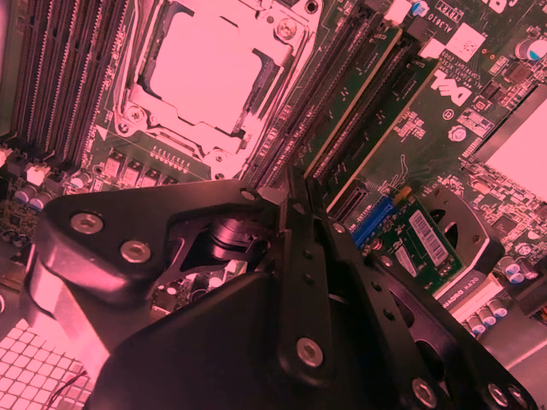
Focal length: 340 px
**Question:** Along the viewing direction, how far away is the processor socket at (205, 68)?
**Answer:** Around 0.15 meters.

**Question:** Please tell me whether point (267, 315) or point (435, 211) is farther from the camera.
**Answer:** The more distant is point (435, 211).

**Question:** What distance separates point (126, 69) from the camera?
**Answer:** 0.16 meters from the camera.

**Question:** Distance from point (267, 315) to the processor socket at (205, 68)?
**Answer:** 0.12 meters

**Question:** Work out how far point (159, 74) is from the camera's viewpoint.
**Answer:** The depth is 0.16 meters.

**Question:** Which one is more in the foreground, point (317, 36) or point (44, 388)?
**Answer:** Closer: point (317, 36)

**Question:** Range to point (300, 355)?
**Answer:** Its depth is about 0.06 meters.

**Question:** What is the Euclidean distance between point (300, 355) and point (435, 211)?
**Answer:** About 0.12 meters.

